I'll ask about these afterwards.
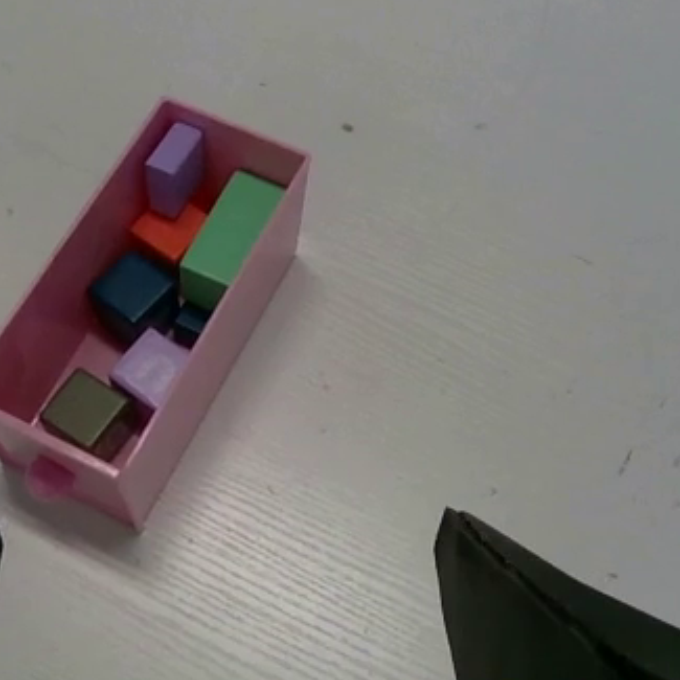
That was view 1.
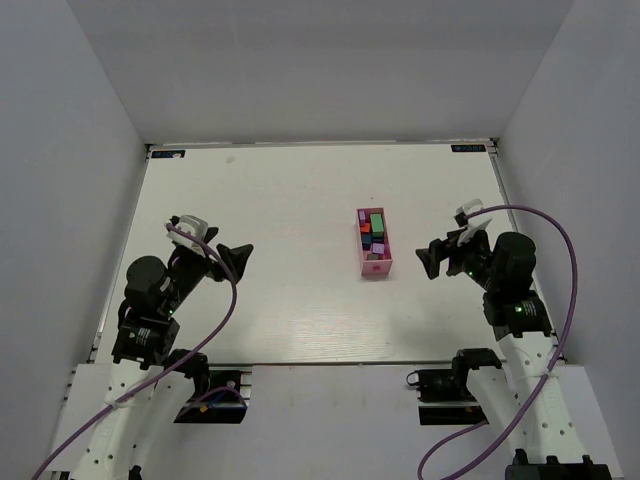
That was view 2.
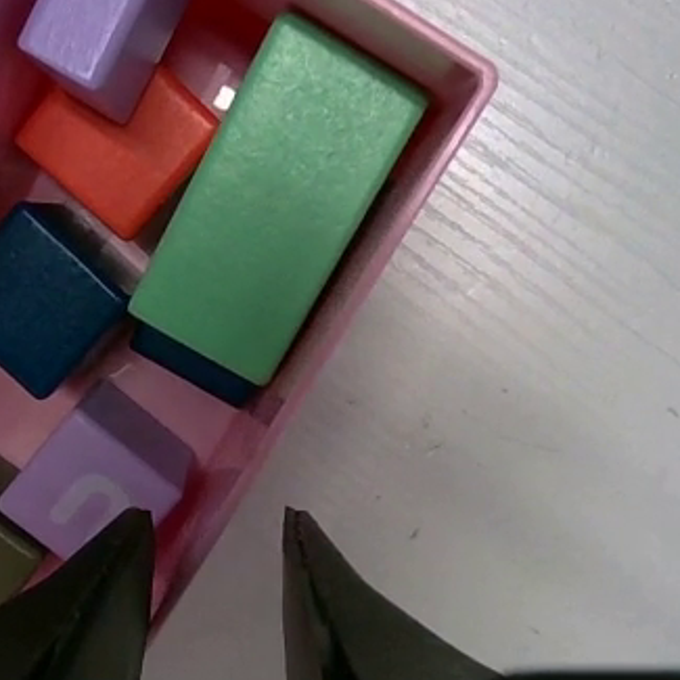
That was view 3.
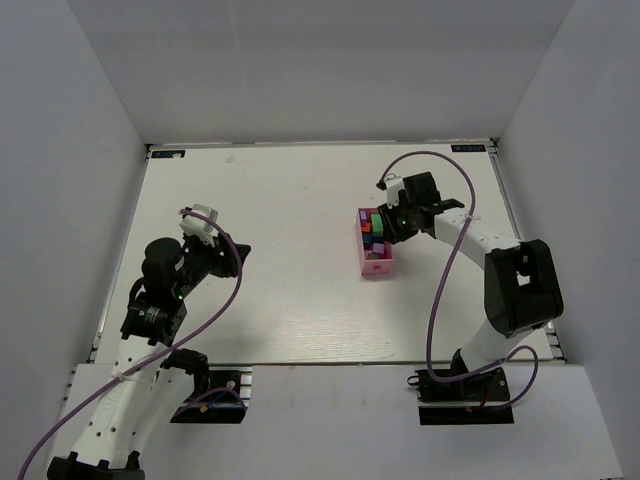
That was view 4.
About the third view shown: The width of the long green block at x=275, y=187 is 3.0 centimetres.
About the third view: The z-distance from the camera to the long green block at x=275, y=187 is 14.2 centimetres.
